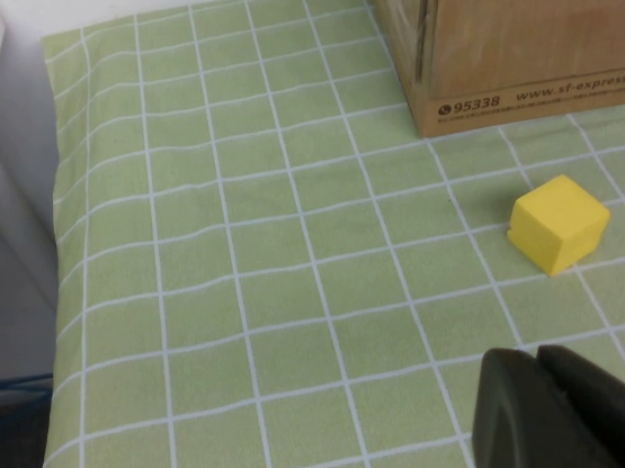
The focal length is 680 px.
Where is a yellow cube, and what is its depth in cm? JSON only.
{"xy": [560, 224], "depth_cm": 37.5}
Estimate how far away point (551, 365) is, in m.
0.103
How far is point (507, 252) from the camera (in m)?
0.411
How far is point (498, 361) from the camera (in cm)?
10.5
